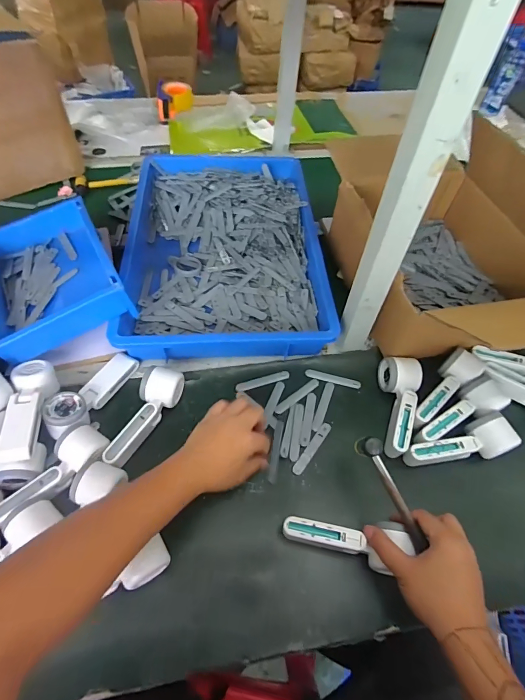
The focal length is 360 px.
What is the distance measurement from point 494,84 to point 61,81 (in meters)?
2.169

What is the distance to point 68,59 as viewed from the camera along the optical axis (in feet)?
6.652

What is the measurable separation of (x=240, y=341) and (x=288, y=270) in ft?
0.695

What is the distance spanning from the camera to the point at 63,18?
6.322 feet

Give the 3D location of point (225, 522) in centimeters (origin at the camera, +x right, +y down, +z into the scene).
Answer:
(-5.3, 24.7, 51.1)

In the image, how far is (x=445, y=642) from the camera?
354mm

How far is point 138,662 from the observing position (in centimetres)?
42.6

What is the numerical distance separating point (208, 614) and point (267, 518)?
0.450 ft

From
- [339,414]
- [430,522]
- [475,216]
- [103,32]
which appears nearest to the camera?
[430,522]

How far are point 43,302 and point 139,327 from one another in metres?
0.164

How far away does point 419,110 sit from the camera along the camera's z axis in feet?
1.203

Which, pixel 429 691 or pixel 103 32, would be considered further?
pixel 103 32

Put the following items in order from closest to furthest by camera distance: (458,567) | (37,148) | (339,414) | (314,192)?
(458,567), (339,414), (37,148), (314,192)

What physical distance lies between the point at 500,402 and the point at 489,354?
103 mm

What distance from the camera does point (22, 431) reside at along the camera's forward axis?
483mm

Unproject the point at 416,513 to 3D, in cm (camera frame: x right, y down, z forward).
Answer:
(19.4, 20.6, 45.6)

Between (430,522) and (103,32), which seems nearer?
(430,522)

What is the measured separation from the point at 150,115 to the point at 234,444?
1.195 m

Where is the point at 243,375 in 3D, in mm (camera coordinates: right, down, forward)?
(-34, 46, 631)

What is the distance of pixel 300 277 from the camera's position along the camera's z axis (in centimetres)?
73.3

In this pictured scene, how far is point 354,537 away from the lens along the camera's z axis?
45.9 cm

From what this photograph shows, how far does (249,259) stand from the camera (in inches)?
30.53
